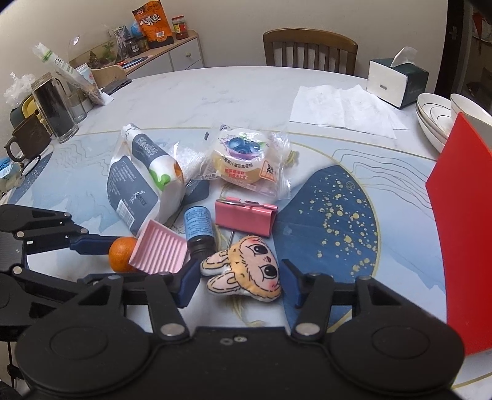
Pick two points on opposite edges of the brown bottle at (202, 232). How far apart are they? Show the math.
Real size ≈ 2.3 cm
Opposite edges: (186, 236), (213, 231)
Size in the image = √((213 − 186)² + (236 − 231)²) = 27 px
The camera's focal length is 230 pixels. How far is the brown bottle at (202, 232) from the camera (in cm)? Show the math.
Distance = focal length × real size / size in the image = 230 × 2.3 / 27 = 19.6 cm
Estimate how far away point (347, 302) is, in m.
0.081
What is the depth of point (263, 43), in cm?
89.1
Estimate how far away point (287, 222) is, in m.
0.208
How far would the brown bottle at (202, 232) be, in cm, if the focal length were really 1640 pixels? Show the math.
Distance = focal length × real size / size in the image = 1640 × 2.3 / 27 = 139.7 cm
